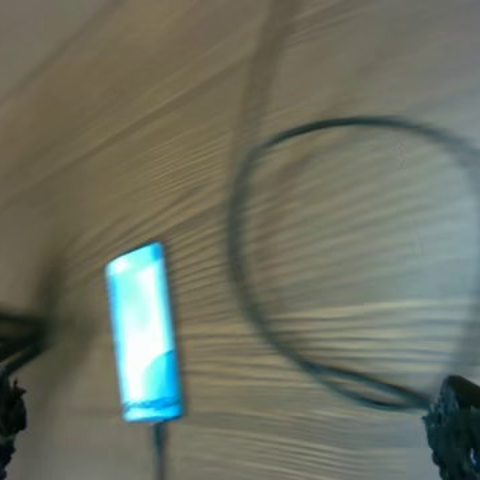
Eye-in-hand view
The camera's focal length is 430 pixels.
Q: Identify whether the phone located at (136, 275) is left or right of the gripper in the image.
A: Left.
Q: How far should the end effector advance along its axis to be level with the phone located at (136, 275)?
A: 29.0cm.
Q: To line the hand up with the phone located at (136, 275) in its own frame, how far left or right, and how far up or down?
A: Left: 9.3cm, down: 13.3cm.
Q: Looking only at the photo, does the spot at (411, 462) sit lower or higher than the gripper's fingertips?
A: Lower.
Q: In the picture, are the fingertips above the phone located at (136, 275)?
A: No.
